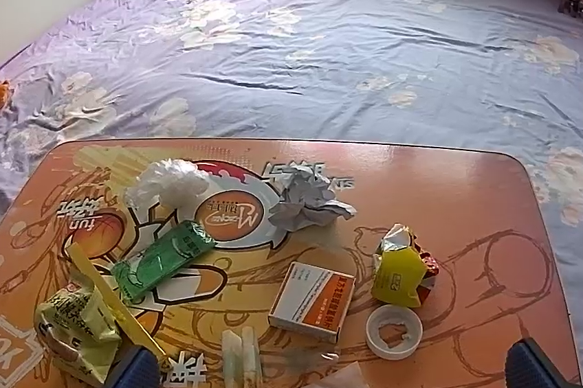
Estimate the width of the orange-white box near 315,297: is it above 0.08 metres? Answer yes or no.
No
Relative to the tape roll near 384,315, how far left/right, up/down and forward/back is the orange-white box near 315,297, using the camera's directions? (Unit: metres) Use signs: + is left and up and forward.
(0.049, 0.014, 0.000)
